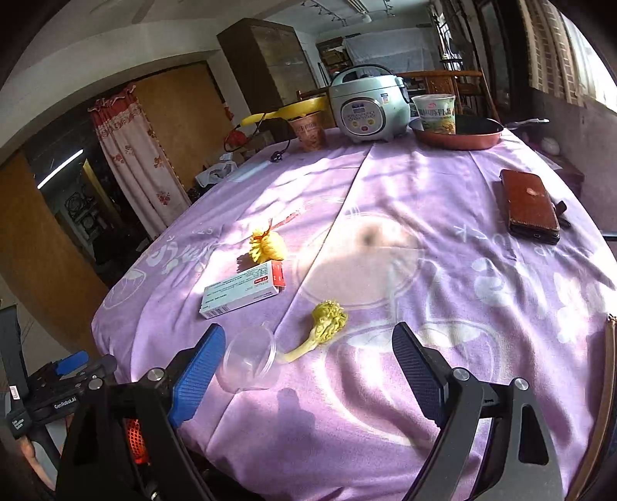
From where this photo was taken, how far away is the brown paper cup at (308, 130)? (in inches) Around 24.4 in.
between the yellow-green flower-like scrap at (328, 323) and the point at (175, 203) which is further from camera The point at (175, 203).
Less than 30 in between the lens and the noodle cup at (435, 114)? Yes.
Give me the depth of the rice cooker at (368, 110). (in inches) Around 18.7 in.
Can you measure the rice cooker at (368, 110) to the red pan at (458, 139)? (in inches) Around 8.9 in.
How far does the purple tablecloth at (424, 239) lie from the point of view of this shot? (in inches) Around 9.9 in.
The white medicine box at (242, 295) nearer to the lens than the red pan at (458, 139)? Yes.
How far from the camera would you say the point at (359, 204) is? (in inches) Around 13.7 in.
